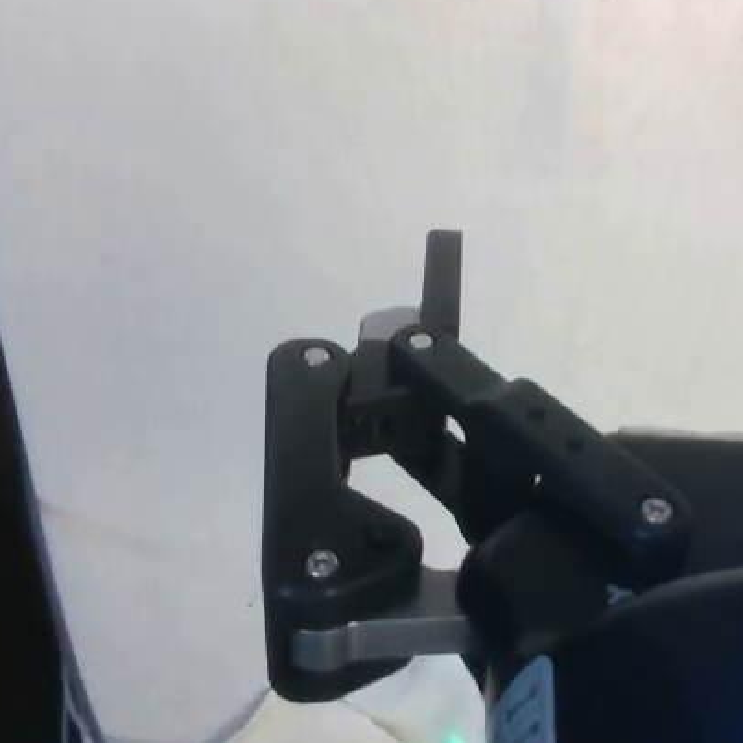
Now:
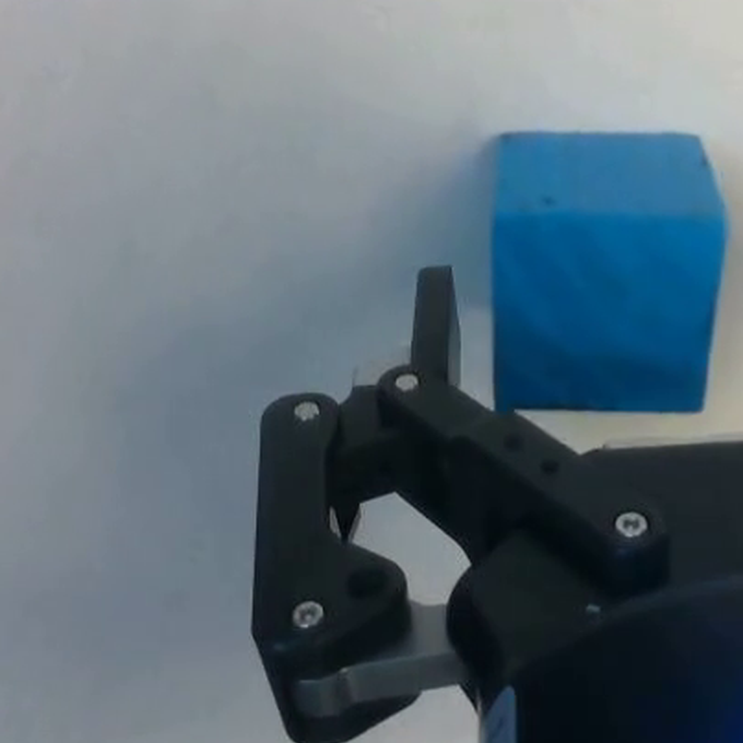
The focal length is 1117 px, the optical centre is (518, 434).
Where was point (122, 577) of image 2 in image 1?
[108, 144]
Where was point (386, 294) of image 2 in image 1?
out of view
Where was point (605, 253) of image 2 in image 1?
out of view
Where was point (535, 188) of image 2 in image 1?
out of view
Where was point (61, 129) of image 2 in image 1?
out of view
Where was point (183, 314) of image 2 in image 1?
out of view
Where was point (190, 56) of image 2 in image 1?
out of view
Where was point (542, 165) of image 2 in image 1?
out of view
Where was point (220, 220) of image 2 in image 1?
out of view
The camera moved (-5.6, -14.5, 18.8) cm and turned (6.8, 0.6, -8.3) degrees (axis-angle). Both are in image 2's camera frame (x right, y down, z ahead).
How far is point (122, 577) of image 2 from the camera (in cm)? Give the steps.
In image 1: (108, 144)
Lens distortion: small
With the camera's turn undone = (108, 144) rotated by (-6.8, -0.6, 8.3) degrees = (141, 226)
Shift in y = 226 − 577 = -351 px
Pixels from centre = 226 − 434 = -208 px
Depth = (focal length × move down − pixels from centre × move ahead) / shift = (1117 × (-14.5) − (-208) × 18.8) / (-351) = (-16196.5 − (-3910.4)) / (-351) = -12286.1 / (-351) = 35.0 cm
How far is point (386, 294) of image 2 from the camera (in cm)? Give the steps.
In image 1: out of view, so can't triangulate
Depth by eye ≈ 29.7 cm
